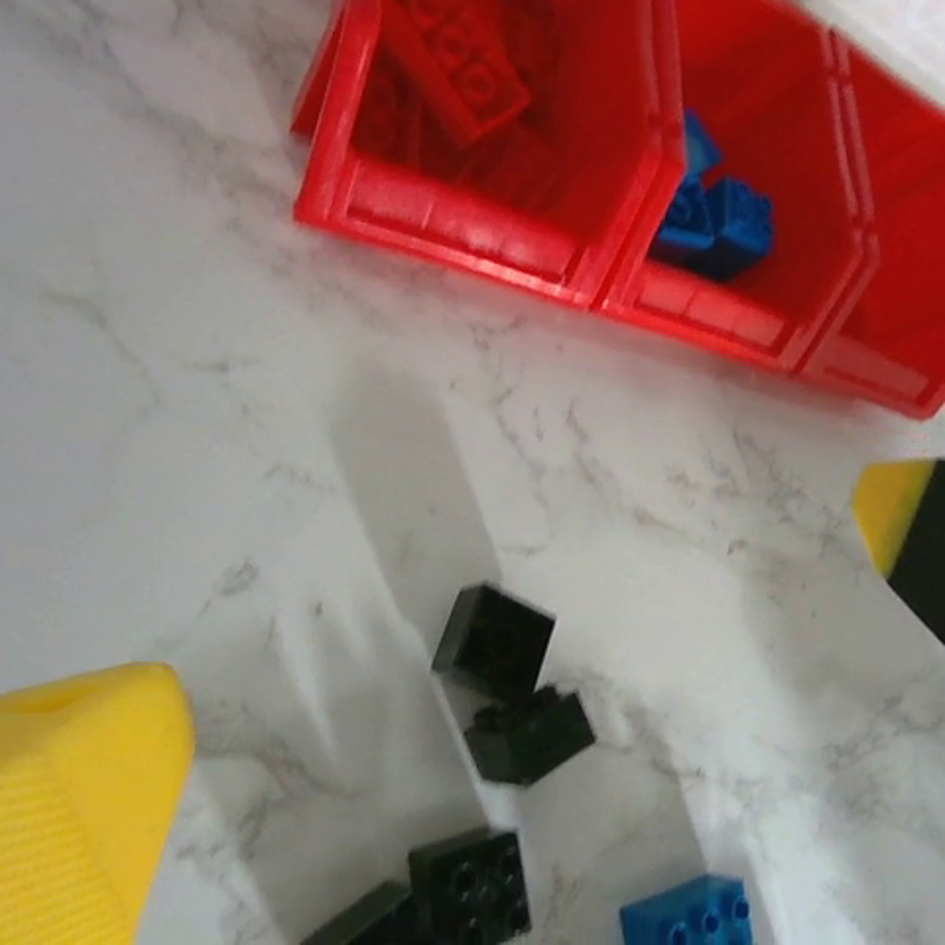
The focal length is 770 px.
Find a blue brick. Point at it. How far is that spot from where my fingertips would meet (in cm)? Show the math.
Where the fingertips would meet: pixel (576, 709), depth ≈ 9.5 cm
Blue brick: pixel (703, 910), depth ≈ 28.0 cm
Forward = object depth - fingertip depth = 28.0 - 9.5 = 18.5 cm
Right of the fingertips ≈ 4.9 cm
Down from the fingertips ≈ 13.2 cm
Distance = sqrt(forward^2 + right^2 + down^2) = sqrt(18.5^2 + 4.9^2 + 13.2^2) = 23.2 cm
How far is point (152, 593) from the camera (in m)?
0.228
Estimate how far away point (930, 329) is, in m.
0.445
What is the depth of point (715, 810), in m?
0.323
